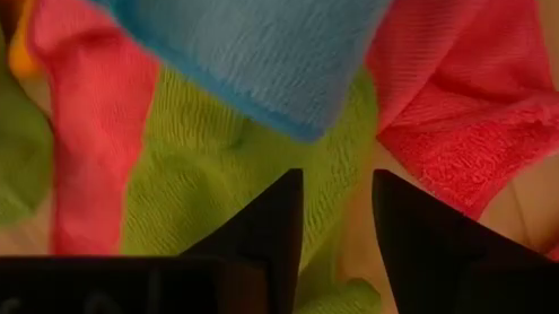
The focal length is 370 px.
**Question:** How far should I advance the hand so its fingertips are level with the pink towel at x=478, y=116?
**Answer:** about 44 mm

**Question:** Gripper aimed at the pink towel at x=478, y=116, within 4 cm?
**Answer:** no

